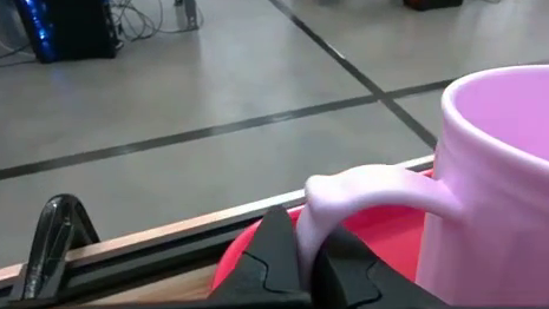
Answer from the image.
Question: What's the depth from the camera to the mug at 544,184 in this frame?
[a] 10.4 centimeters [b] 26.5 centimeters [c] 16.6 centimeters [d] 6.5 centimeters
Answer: [d] 6.5 centimeters

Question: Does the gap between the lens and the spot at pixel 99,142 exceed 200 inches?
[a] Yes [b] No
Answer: [b] No

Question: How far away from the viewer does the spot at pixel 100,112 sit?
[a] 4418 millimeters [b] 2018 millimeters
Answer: [b] 2018 millimeters

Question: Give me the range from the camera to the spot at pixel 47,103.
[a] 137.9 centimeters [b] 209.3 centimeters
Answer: [b] 209.3 centimeters

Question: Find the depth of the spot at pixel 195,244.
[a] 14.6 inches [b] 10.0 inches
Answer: [b] 10.0 inches

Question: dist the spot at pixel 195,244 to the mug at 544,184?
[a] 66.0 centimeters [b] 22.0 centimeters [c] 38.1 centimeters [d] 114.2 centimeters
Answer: [b] 22.0 centimeters

